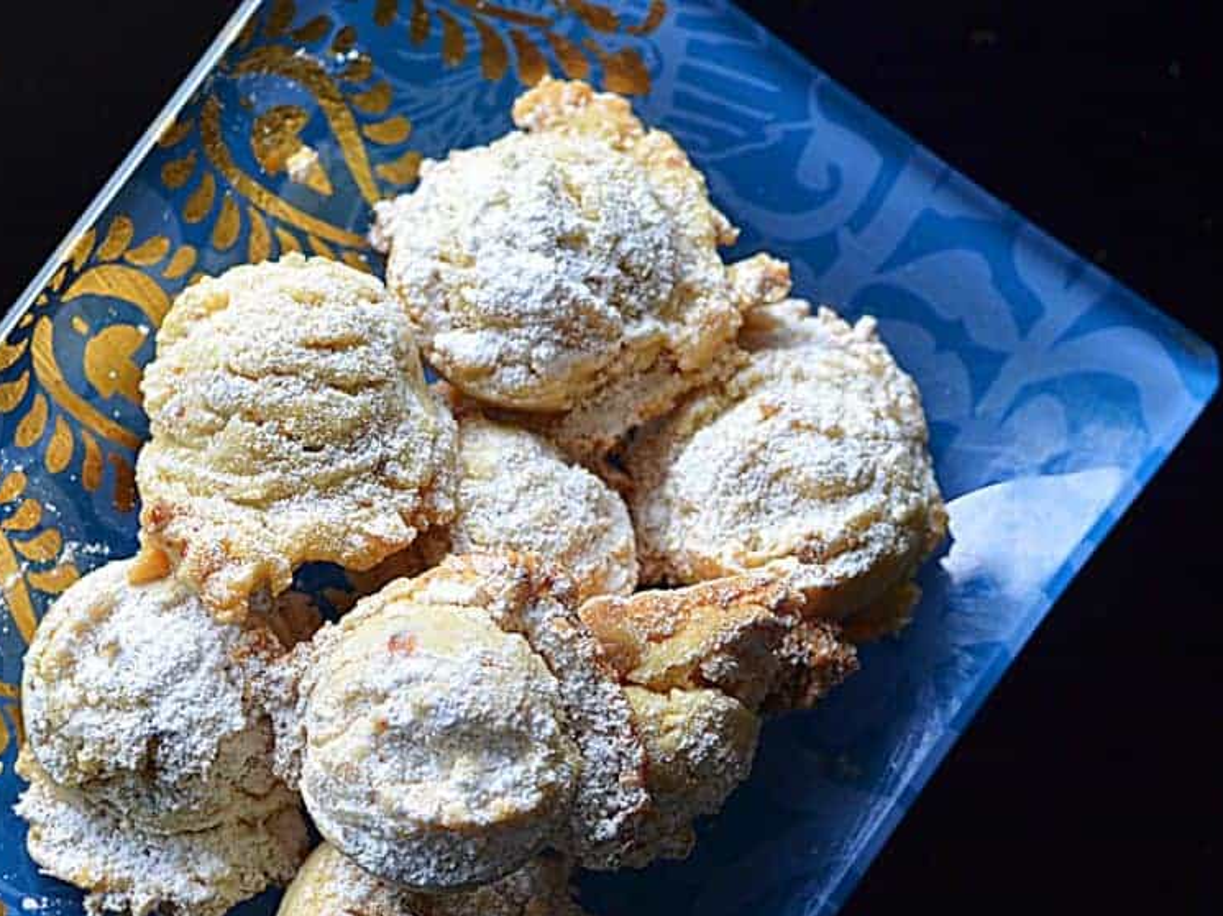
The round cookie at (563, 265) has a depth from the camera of 34.2 centimeters.
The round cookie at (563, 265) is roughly 4.5 centimeters across.
